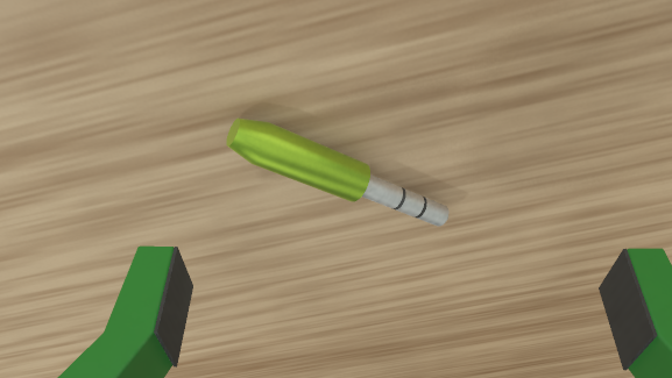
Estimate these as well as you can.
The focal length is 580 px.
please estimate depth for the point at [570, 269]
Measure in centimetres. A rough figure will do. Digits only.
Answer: 20
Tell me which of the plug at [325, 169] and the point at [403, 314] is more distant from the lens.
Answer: point at [403, 314]
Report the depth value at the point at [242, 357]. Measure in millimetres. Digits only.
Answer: 245
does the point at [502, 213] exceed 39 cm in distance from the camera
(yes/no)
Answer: no
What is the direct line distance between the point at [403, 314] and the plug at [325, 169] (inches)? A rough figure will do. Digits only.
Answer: 4
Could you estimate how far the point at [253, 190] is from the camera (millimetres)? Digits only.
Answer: 162
